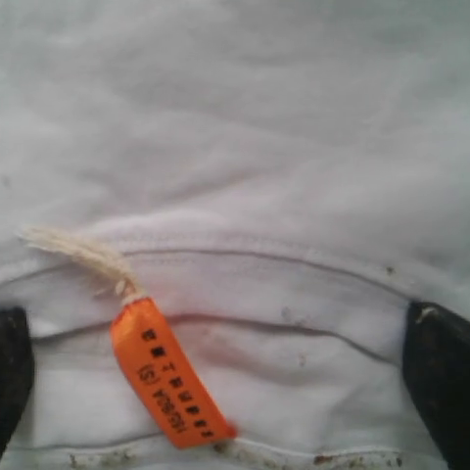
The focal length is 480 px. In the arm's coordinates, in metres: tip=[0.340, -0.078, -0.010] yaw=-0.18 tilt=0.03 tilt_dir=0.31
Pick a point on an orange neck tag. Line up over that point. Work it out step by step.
Orange neck tag: at (162, 385)
Going straight down, the gripper lands at: (216, 334)
Offset right in the image ≈ -0.013 m
Offset up in the image ≈ -0.004 m
Image right, in the arm's axes = (cos(yaw), sin(yaw)) = (cos(-0.18), sin(-0.18)) = (0.984, -0.179)
Image up, in the arm's axes = (-sin(yaw), cos(yaw)) = (0.179, 0.984)
Move = offset right × image right + offset up × image up = -0.013 × (0.984, -0.179) + (-0.004) × (0.179, 0.984) = (-0.014, -0.002) m
Target = tip + move = (0.340, -0.078) + (-0.014, -0.002) = (0.326, -0.080) m
Length of the move = √((-0.014)² + (-0.002)²) = 0.014 m
Lined up before moving (within 0.02 m)? 0.014 < 0.02, so yes
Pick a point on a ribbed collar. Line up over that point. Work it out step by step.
Ribbed collar: at (310, 269)
Going straight down, the gripper lands at: (216, 334)
Offset right in the image ≈ 0.022 m
Offset up in the image ≈ 0.017 m
Image right, in the arm's axes = (cos(yaw), sin(yaw)) = (cos(-0.18), sin(-0.18)) = (0.984, -0.179)
Image up, in the arm's axes = (-sin(yaw), cos(yaw)) = (0.179, 0.984)
Move = offset right × image right + offset up × image up = 0.022 × (0.984, -0.179) + 0.017 × (0.179, 0.984) = (0.025, 0.013) m
Target = tip + move = (0.340, -0.078) + (0.025, 0.013) = (0.365, -0.065) m
Length of the move = √(0.025² + 0.013²) = 0.028 m
Lined up before moving (within 0.02 m)? 0.028 ≥ 0.02, so no
